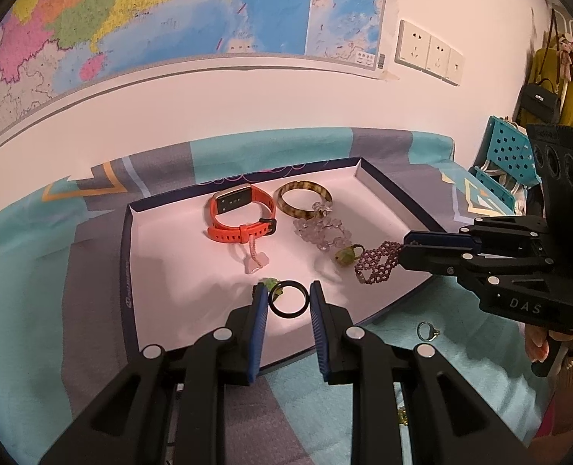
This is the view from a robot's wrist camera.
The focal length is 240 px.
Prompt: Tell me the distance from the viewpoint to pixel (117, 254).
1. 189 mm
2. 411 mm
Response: 1

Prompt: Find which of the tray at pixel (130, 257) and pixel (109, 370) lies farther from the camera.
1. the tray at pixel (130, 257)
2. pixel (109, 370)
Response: 1

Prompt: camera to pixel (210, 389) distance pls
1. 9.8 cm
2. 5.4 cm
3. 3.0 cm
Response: 2

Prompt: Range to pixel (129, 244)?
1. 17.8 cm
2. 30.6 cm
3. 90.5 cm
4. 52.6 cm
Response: 1

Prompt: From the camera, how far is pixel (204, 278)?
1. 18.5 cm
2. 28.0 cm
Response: 1

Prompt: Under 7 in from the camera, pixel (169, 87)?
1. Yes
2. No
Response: 2

